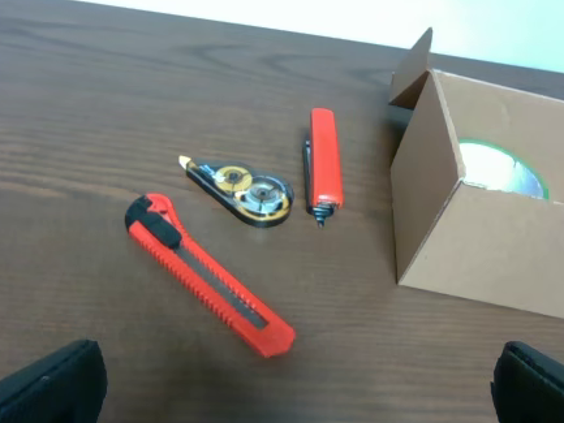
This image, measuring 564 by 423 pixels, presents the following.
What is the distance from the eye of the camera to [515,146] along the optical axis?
34.8 cm

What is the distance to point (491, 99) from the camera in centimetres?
31.7

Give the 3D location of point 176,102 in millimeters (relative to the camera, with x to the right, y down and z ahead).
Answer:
(-101, -105, 411)

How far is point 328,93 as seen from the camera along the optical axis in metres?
0.474

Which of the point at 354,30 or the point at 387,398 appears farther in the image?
the point at 354,30

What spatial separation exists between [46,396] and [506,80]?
2.178 feet

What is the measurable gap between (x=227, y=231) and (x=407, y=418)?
16.5 centimetres

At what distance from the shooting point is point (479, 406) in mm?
238

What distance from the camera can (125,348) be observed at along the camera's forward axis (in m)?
0.232

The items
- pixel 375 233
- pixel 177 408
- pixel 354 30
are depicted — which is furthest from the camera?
pixel 354 30

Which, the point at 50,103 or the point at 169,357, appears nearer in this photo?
the point at 169,357

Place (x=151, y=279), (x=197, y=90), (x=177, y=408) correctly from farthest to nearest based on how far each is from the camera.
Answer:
1. (x=197, y=90)
2. (x=151, y=279)
3. (x=177, y=408)

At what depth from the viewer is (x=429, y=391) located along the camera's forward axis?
240 mm

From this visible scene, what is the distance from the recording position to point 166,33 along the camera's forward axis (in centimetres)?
51.2

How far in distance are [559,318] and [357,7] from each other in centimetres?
45.5

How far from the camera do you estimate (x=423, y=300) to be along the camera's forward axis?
0.943 feet

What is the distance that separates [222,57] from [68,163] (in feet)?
0.768

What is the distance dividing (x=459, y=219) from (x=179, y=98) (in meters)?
0.291

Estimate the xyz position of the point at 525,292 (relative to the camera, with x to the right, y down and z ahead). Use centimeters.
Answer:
(16.0, 5.3, 26.9)

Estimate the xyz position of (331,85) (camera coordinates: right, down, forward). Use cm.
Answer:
(5.8, -14.6, 48.8)

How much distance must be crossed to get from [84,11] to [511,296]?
0.550 meters

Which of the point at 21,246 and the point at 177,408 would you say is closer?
the point at 177,408

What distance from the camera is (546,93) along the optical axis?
1.900 ft
